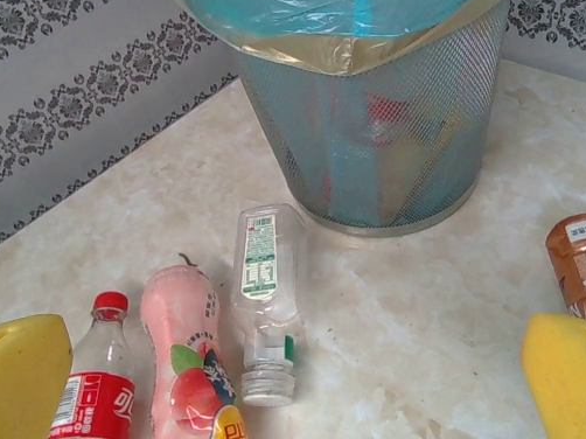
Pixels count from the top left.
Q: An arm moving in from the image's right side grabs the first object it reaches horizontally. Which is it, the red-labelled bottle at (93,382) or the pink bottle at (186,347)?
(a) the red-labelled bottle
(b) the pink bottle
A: b
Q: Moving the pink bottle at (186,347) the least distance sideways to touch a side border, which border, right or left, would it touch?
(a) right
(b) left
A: b
